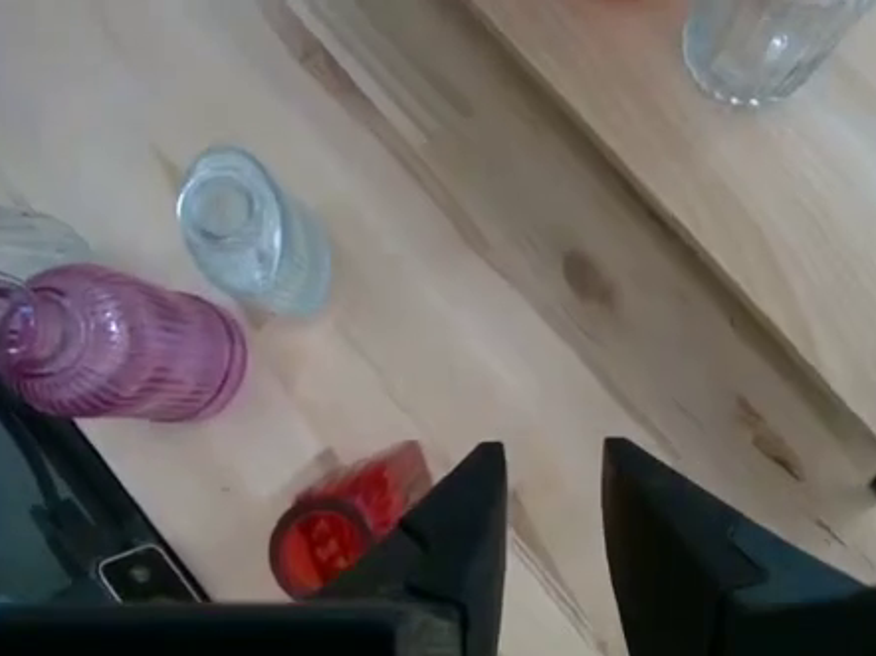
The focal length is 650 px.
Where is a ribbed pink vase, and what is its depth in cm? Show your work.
Position in the image: (106, 345)
Edges: (94, 414), (100, 267)
Span in pixels = √((100 - 94)² + (414 - 267)²) = 147 px
Actual span ≈ 5.7 cm
Depth = focal length × actual span / span in pixels = 650 × 5.7 / 147 = 25.2 cm
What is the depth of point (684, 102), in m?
0.29
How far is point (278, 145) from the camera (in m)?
0.34
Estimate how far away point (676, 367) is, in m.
0.33
